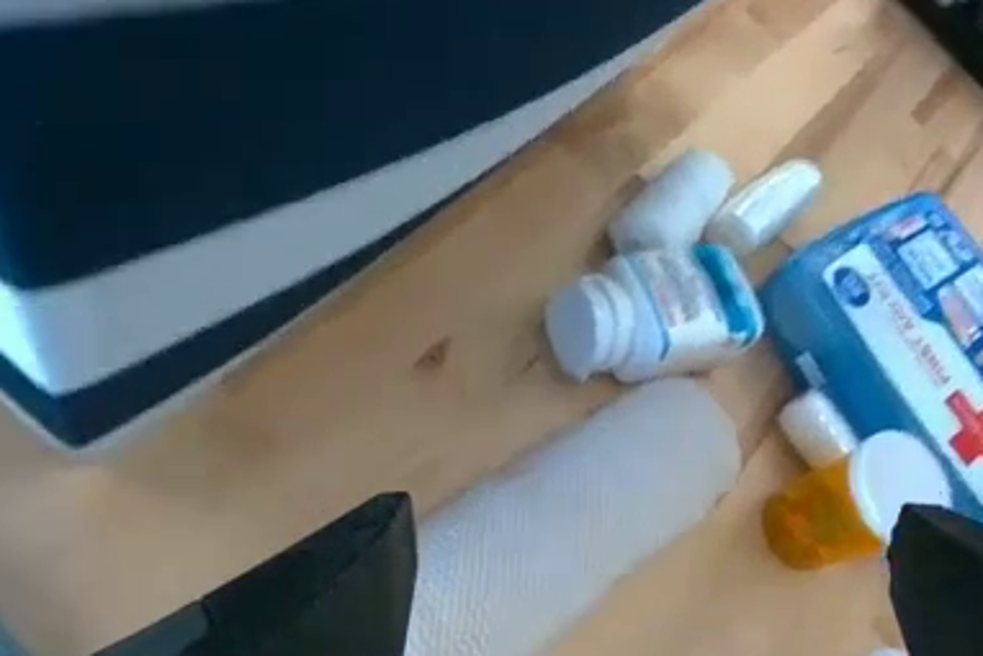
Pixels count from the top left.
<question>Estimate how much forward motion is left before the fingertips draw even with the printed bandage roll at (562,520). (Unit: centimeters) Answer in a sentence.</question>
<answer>Measured along the approach axis, the fingertips are short of the printed bandage roll at (562,520) by 15.9 cm.</answer>
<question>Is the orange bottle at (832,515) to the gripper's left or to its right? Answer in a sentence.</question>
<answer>Measured against the claw, the orange bottle at (832,515) lies right.</answer>
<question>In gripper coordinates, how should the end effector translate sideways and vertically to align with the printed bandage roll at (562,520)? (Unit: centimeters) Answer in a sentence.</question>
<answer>The alignment correction needed for the printed bandage roll at (562,520) in gripper coordinates is 1.6 cm left and 8.7 cm down.</answer>
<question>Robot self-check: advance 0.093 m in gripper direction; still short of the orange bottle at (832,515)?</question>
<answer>yep</answer>
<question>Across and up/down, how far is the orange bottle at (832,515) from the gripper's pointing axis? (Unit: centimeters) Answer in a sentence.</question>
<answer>The alignment correction needed for the orange bottle at (832,515) in the end effector's frame is 9.7 cm right and 11.8 cm down.</answer>
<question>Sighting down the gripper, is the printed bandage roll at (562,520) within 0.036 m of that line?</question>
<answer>nope</answer>
